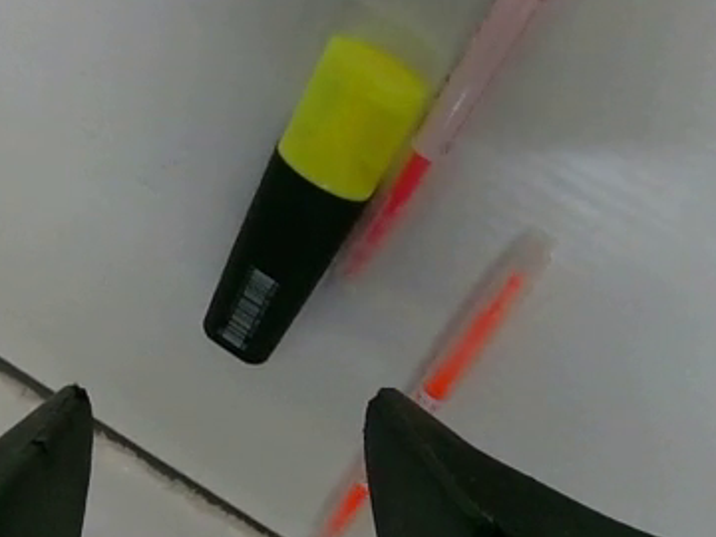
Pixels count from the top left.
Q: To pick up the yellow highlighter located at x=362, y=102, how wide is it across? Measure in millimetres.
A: 26
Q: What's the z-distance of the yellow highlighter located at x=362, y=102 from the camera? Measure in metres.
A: 0.179
